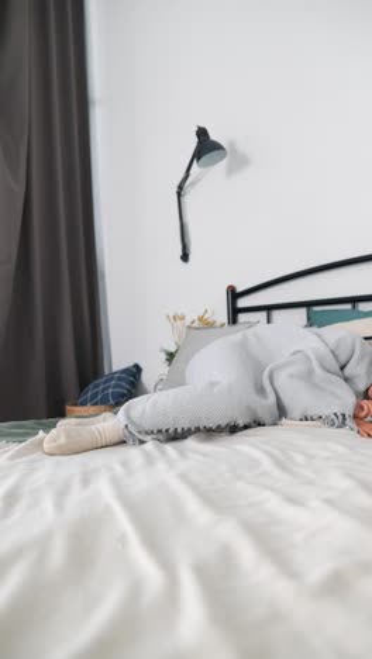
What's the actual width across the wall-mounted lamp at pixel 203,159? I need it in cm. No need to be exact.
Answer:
14 centimetres wide.
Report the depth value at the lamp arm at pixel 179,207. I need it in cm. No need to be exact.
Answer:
Its depth is about 260 centimetres.
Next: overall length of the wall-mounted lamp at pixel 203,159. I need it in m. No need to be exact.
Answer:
It comes to about 0.61 metres.
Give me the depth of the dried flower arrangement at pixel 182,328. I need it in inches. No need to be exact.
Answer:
Somewhere near 98 inches.
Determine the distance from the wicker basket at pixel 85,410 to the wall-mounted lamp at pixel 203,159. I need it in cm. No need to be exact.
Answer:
It comes to 128 centimetres.
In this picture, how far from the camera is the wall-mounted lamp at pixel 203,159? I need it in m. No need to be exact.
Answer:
About 2.32 metres.
